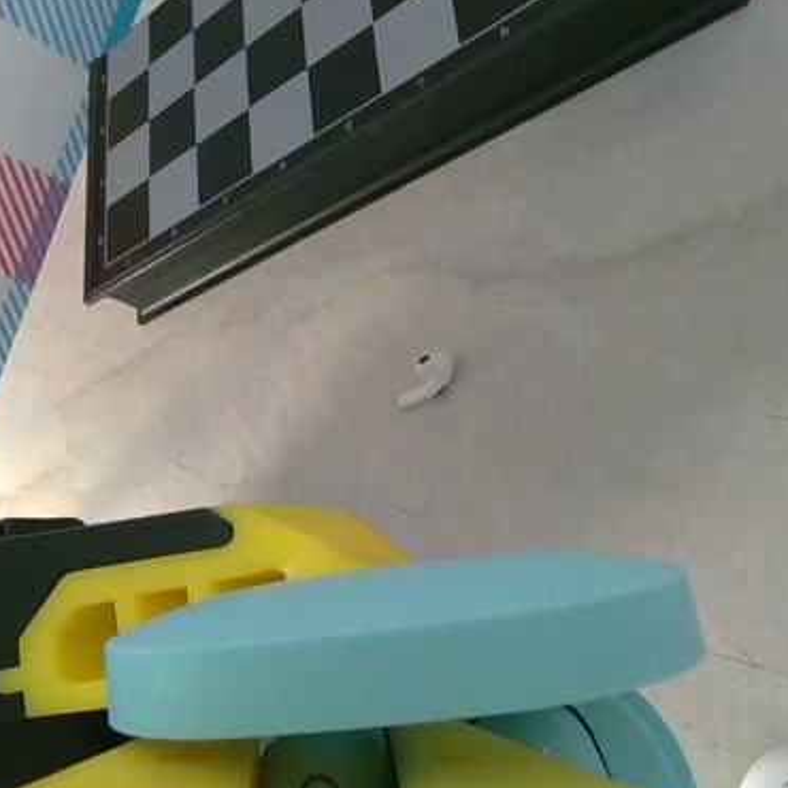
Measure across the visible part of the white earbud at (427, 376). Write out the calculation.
Physical size: about 3.2 cm
Endpoints: (398, 406), (447, 357)
Apparent size = sqrt((447 - 398)^2 + (406 - 357)^2) = 69 px
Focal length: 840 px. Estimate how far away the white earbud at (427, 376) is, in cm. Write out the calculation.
Depth = focal length * physical size / apparent size = 840 * 3.2 / 69 = 39.0 cm
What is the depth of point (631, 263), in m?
0.319
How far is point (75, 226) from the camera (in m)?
0.598
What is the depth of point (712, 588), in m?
0.277
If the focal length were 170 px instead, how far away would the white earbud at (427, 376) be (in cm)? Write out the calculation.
Depth = focal length * physical size / apparent size = 170 * 3.2 / 69 = 7.9 cm
